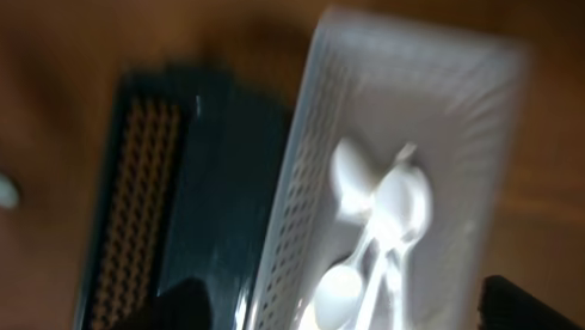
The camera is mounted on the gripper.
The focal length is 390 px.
Prompt: Measure the gap from the fingertips to the white bin near (492, 157). Round it. Spell it out.
Response: Twenty-six centimetres.

Prompt: Sideways adjustment for the dark bin near (198, 191)? Round it. Spell it out.
Response: Thirteen centimetres left.

Prompt: Are my finger tips less than 10 centimetres off from the spoons near (376, 233)? (Y/N)
Response: N.

Prompt: how far do the fingers have to go forward to get to the dark bin near (198, 191)
Round it. Spell it out.
Response: Twenty-four centimetres.

